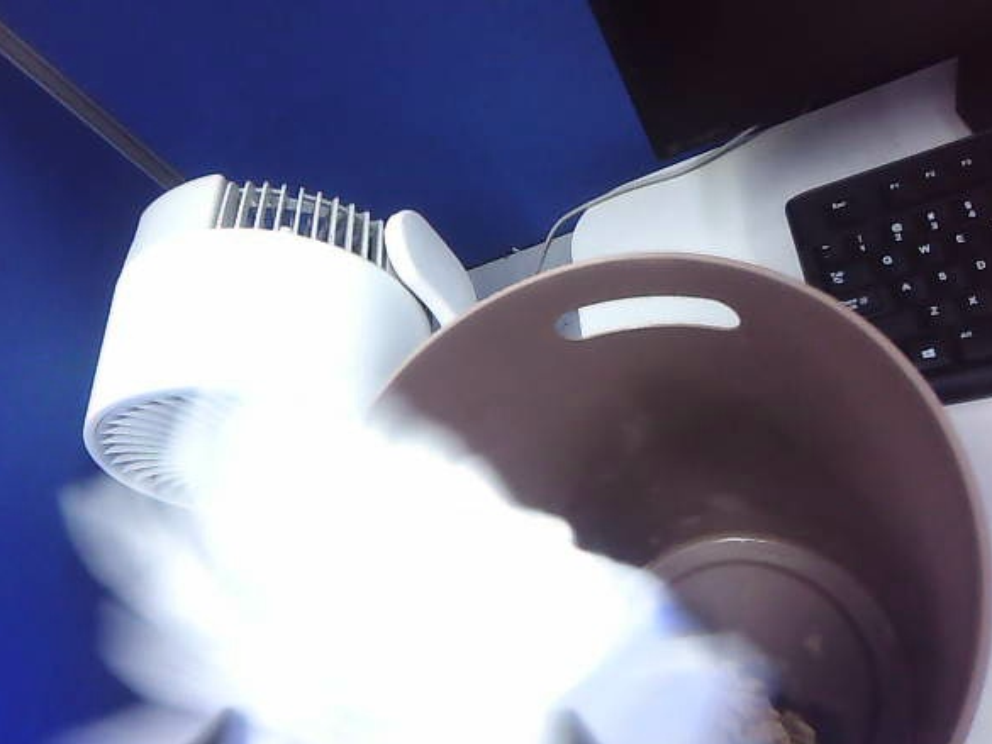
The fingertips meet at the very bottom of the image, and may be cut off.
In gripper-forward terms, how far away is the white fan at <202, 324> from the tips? About 30.5 centimeters along the axis.
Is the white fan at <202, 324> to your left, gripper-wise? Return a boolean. true
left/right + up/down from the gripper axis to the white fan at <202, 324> It's 13.2 centimeters left and 7.6 centimeters down.
